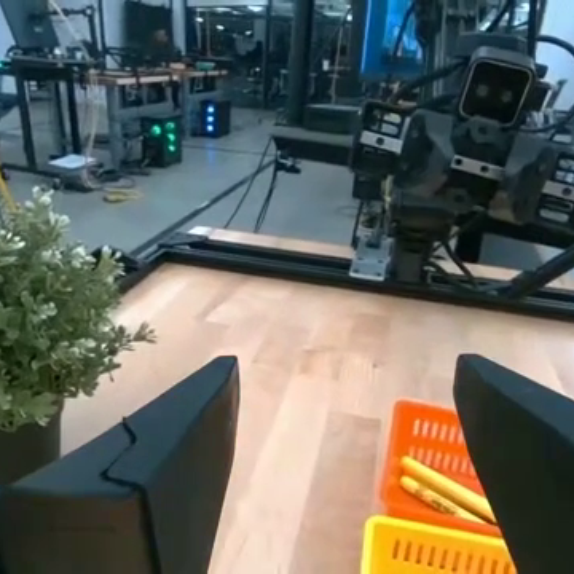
jaw tip to the yellow pencil at (408, 483) distance: 0.318 meters
